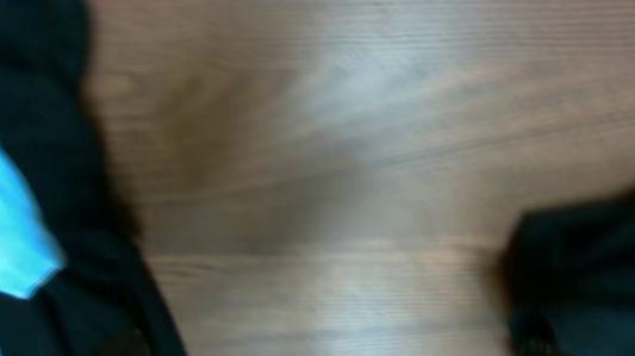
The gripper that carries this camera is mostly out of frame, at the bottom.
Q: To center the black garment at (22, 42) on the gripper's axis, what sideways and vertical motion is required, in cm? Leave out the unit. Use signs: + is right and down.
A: [-16.7, -6.5]
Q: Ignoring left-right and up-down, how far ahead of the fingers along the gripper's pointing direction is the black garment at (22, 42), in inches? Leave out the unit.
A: 6.0
